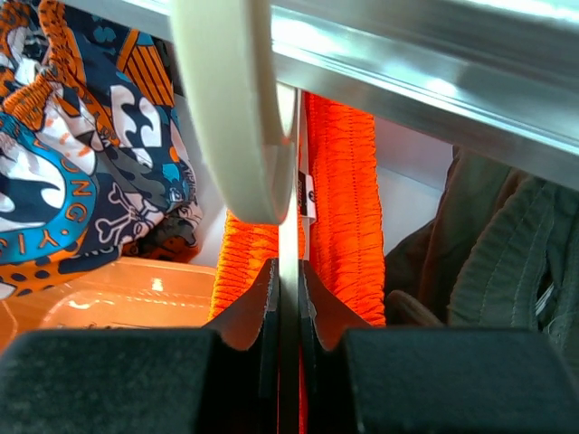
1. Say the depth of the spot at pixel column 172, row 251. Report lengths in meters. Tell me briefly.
Roughly 0.552 meters from the viewpoint.
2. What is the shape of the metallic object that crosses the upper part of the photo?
A long, straight bar
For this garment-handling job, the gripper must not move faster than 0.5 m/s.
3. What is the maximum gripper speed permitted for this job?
0.5 m/s
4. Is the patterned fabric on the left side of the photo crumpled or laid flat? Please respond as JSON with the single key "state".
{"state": "crumpled"}
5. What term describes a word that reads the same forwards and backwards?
A palindrome
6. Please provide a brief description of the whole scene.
The view looks past dark gripper fingers and a curved, cream-coloured part towards several pieces of fabric. A patterned piece in navy, orange and white is on the left, a bright orange-red piece is in the middle, and a dark green piece is on the right. A shiny metallic bar crosses the top, and an orange plastic surface is visible at the lower left.
